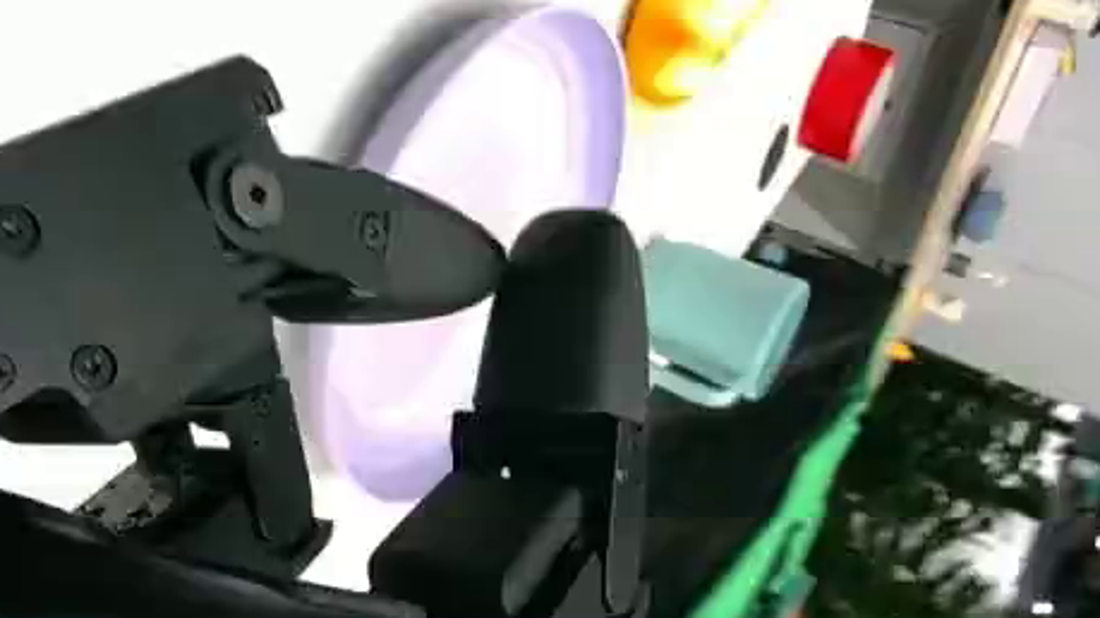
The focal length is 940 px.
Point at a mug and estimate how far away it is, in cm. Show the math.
Position in the image: (724, 334)
Edges: (687, 400), (729, 258)
Size in pixels = sqrt((729 - 687)**2 + (400 - 258)**2) = 148 px
True size ~ 9.0 cm
Depth = focal length * true size / size in pixels = 940 * 9.0 / 148 = 57.2 cm
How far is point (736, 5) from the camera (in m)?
0.41
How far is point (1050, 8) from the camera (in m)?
1.81
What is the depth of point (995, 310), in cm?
238.5
